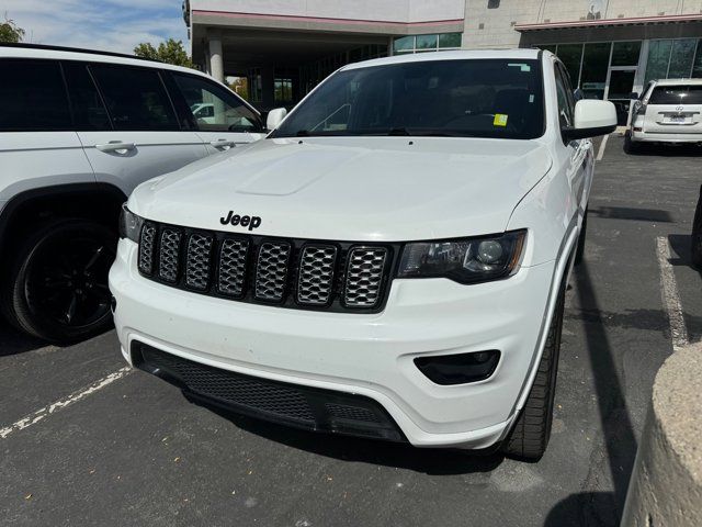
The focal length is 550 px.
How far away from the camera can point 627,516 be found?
1.25 metres

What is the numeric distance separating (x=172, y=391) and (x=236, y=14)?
21.4 metres

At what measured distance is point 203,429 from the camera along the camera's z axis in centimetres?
280

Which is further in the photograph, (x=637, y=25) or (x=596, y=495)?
(x=637, y=25)

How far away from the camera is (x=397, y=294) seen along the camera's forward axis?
75.0 inches

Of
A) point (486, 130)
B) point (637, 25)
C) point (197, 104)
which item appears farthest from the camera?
point (637, 25)

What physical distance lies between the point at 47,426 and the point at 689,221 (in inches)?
300

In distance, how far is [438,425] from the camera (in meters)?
1.95

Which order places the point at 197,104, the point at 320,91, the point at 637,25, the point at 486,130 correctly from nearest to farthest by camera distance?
the point at 486,130
the point at 320,91
the point at 197,104
the point at 637,25

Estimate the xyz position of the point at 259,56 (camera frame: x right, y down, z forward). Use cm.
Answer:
(-545, -1229, 3241)

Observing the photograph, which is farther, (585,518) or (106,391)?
(106,391)

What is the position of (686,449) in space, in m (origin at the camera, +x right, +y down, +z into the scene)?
(0.62, 0.34, 1.00)

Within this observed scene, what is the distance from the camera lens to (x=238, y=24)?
2159cm

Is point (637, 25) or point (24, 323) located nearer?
point (24, 323)

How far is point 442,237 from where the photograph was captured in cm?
190

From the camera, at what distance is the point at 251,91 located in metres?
44.1

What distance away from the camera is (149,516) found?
224 cm

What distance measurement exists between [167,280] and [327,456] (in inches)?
43.1

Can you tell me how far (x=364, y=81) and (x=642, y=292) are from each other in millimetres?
2950

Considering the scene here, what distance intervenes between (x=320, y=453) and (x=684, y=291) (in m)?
3.70

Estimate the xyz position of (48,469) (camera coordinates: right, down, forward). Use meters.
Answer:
(-1.42, 0.96, 2.55)

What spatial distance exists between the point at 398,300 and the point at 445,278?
0.18 metres

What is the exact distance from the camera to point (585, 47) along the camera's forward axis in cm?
2155
